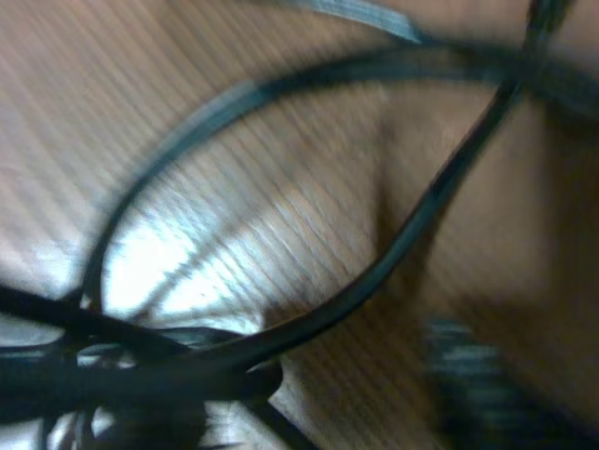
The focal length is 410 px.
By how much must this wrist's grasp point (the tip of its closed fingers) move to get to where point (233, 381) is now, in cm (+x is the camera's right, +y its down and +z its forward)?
(-1.9, 0.8, 1.4)

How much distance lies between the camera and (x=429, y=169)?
0.11 m

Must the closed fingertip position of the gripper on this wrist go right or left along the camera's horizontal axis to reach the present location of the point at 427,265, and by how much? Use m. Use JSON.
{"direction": "right", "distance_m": 0.034}

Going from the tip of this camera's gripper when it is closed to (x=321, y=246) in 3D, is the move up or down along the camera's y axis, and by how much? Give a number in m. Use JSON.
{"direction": "up", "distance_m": 0.028}

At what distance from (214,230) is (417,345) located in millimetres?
66

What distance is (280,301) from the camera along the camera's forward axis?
0.381 feet

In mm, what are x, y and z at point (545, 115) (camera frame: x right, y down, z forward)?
(68, -30, 109)

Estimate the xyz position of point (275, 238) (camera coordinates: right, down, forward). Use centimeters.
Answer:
(-0.7, 0.4, 11.7)

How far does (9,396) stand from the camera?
112 mm

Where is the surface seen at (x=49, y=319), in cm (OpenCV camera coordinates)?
(-7.5, 2.8, 12.2)

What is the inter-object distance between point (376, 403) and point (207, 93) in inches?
3.99

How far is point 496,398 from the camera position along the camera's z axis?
0.211 ft

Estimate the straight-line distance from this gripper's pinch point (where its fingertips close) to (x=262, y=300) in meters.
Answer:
0.03

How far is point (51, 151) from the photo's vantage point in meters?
0.13

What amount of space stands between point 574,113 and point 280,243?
89mm

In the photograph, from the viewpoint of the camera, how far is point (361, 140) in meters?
0.12

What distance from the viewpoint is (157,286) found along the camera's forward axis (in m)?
0.12

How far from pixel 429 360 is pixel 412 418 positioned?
0.054 ft

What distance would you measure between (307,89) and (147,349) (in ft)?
0.29

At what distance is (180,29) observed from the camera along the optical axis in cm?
12.2

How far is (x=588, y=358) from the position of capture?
10.6cm

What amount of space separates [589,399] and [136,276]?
0.429 ft
